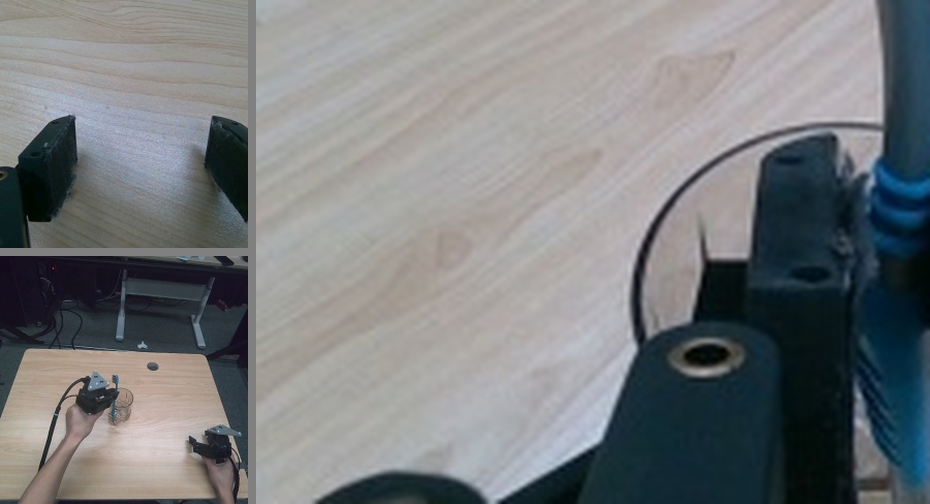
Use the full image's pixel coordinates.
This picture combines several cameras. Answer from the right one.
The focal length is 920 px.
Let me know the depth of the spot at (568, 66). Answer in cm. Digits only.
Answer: 35.4
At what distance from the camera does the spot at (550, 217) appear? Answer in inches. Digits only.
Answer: 12.3
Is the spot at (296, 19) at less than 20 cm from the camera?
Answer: No.
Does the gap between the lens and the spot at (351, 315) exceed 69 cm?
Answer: No.
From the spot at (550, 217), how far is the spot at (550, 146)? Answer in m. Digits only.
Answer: 0.033
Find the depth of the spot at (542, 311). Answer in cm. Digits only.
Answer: 29.1
